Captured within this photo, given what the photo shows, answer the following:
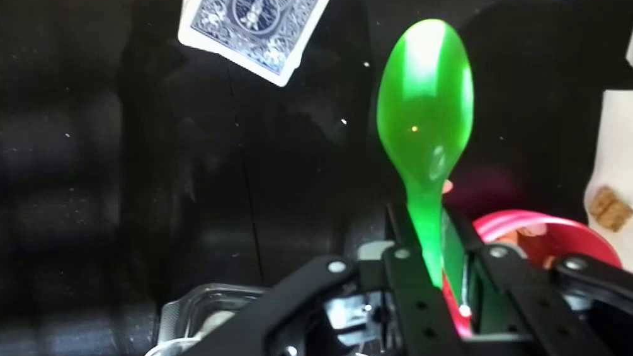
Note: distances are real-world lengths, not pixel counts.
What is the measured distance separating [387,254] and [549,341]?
5.1 centimetres

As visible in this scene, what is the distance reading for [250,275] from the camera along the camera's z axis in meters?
0.309

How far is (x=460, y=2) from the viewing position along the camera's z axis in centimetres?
25.9

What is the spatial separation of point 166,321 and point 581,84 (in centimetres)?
29.9

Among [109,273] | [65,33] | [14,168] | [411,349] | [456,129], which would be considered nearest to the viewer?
[411,349]

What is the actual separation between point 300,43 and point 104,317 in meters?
0.219

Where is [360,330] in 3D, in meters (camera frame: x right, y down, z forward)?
(0.012, 0.041, 0.123)

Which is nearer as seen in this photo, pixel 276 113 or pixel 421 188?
pixel 421 188

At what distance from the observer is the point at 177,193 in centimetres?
28.8

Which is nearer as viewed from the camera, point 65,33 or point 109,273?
point 65,33

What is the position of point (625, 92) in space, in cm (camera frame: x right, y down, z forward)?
(19.4, -5.4, 28.0)

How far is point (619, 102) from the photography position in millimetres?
282

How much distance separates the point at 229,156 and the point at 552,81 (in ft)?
0.664

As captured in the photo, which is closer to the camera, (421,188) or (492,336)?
(492,336)

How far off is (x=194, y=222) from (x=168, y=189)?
0.026 meters

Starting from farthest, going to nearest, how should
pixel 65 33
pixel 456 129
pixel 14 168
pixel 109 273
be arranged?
pixel 109 273 > pixel 14 168 > pixel 65 33 > pixel 456 129

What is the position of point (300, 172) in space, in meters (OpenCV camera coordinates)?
(-0.010, -0.004, 0.287)

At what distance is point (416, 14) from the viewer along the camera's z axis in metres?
0.260

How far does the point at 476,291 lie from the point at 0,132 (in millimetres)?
272

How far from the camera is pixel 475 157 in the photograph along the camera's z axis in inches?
11.43

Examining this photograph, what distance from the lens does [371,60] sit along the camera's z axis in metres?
0.267

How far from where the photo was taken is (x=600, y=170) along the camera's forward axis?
0.296m

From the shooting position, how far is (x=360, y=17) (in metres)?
0.259
